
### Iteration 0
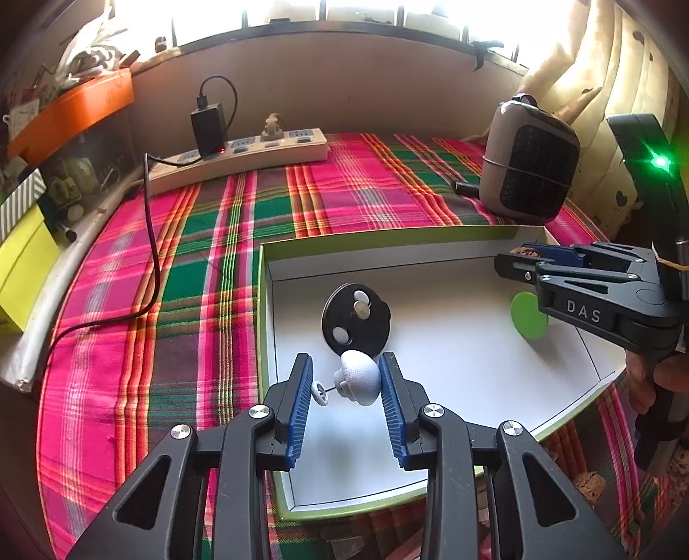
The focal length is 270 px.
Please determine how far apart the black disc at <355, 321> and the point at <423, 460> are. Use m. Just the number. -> 0.085

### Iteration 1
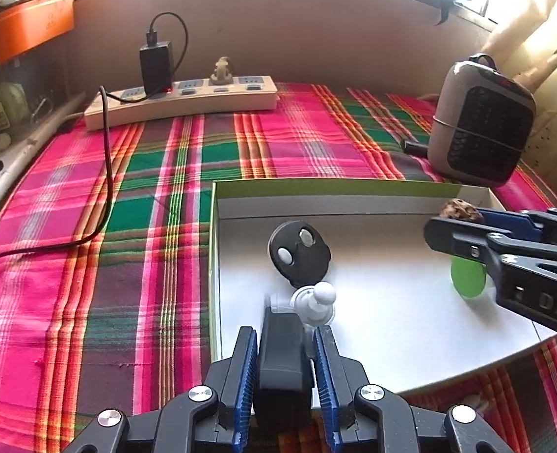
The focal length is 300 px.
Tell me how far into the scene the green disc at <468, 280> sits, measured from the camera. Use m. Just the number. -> 0.178
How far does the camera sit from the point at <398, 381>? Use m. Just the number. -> 0.142
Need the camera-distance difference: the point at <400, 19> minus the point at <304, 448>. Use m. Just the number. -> 0.306
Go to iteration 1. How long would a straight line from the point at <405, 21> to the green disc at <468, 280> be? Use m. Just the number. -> 0.495
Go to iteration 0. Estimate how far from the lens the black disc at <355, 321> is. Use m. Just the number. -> 0.139
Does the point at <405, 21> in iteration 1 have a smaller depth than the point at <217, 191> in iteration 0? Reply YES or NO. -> NO
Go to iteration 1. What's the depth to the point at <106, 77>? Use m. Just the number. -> 0.447
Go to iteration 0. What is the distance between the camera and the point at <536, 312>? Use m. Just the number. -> 0.141
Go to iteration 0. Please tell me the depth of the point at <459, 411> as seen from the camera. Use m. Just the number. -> 0.127
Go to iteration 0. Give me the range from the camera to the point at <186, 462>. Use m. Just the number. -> 0.050
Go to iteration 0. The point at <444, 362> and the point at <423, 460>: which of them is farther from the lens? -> point at <444, 362>
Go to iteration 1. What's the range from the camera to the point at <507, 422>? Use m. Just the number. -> 0.119
